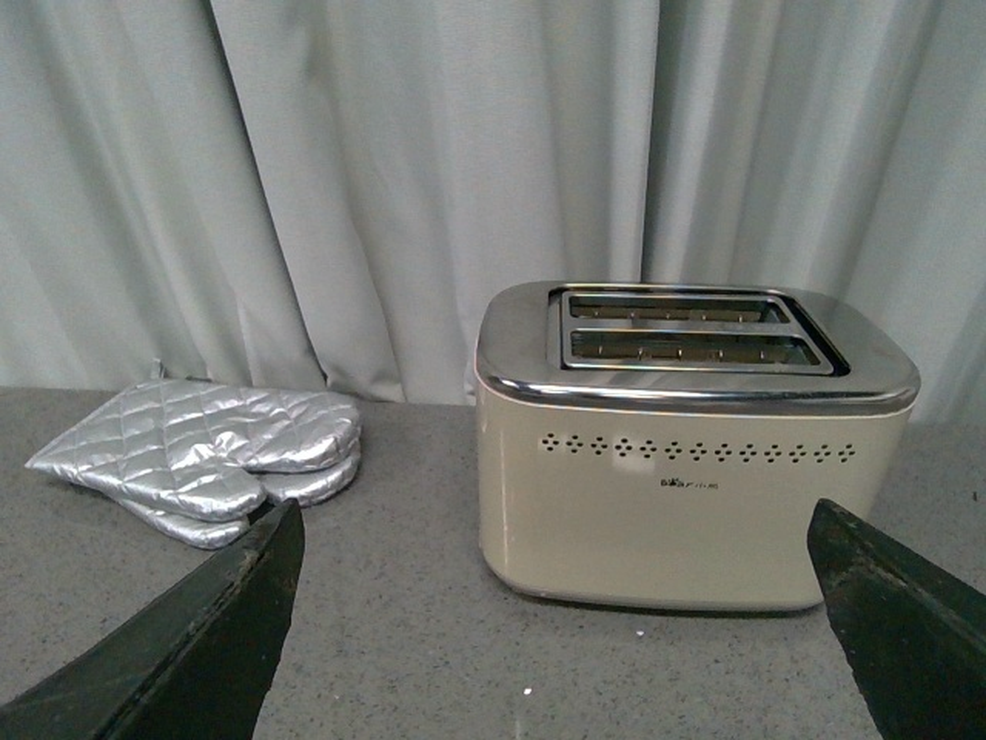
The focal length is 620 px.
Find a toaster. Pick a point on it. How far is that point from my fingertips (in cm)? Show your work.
Where the fingertips would meet: pixel (542, 515), depth ≈ 10.0 cm
Toaster: pixel (666, 427), depth ≈ 32.5 cm
Forward = object depth - fingertip depth = 32.5 - 10.0 = 22.5 cm
Right of the fingertips ≈ 8.3 cm
Down from the fingertips ≈ 0.4 cm
Total distance = √(forward² + right² + down²) = √(22.5² + 8.3² + 0.4²) = 24.0 cm
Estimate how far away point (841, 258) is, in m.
0.555
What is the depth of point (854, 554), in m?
0.088
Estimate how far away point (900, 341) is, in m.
0.584
